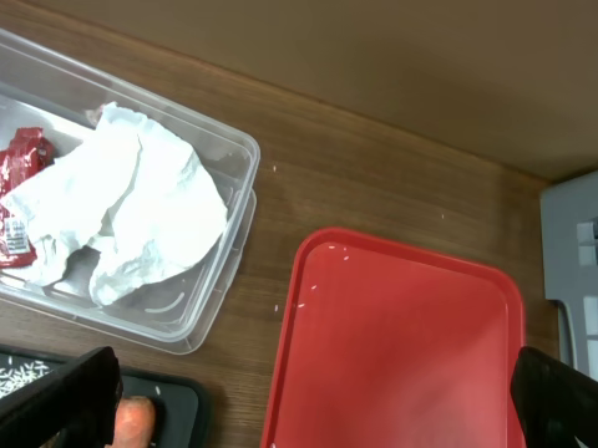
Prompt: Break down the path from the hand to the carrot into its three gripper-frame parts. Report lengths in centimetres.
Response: 15.0 cm left, 21.6 cm down and 15.2 cm forward

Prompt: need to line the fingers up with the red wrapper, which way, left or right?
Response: Left

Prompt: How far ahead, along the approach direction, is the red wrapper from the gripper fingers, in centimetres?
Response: 27.9 cm

